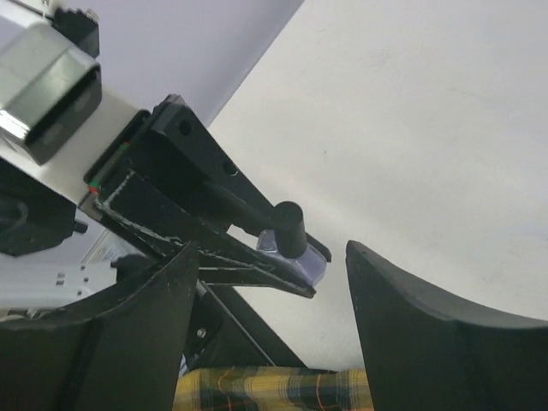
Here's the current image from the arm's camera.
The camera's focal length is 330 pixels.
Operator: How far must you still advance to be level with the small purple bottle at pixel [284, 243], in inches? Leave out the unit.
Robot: 0.7
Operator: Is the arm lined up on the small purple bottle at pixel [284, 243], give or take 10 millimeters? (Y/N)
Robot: N
